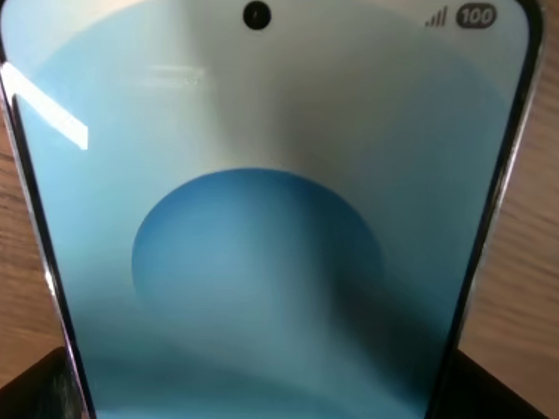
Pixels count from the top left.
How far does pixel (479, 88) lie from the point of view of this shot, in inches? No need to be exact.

3 in or so.

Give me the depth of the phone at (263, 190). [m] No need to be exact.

0.07 m or so.

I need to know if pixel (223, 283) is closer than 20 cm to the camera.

Yes.

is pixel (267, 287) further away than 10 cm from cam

No.

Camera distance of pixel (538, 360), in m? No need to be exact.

Around 0.13 m.

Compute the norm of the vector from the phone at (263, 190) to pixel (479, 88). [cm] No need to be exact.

About 3 cm.

